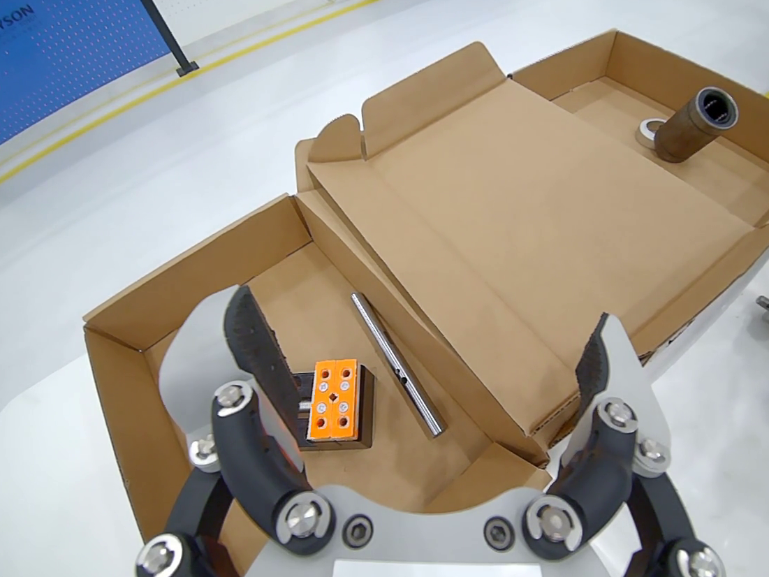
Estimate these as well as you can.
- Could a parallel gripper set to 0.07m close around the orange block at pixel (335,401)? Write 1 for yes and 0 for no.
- 1
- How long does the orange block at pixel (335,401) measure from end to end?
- Around 0.056m long.
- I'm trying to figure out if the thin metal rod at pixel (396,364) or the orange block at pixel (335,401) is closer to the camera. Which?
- The orange block, I think.
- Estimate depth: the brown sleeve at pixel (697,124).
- Looks like 0.340m.
